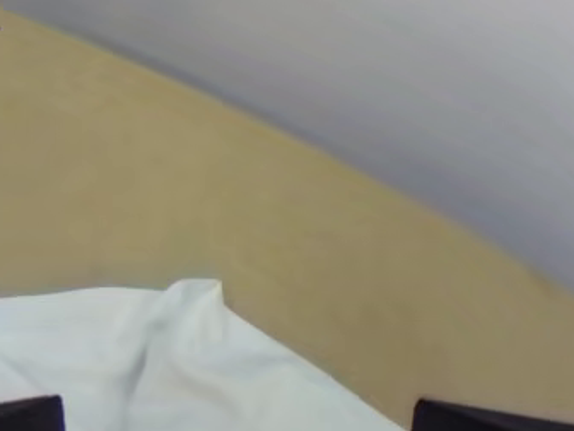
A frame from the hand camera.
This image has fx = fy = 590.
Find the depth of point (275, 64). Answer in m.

~0.522 m

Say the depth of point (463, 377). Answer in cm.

~46.4 cm

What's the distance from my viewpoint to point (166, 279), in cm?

~38.3 cm

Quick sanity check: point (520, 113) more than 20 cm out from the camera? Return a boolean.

true

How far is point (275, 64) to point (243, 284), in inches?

~8.6 in

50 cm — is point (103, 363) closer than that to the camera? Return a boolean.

true

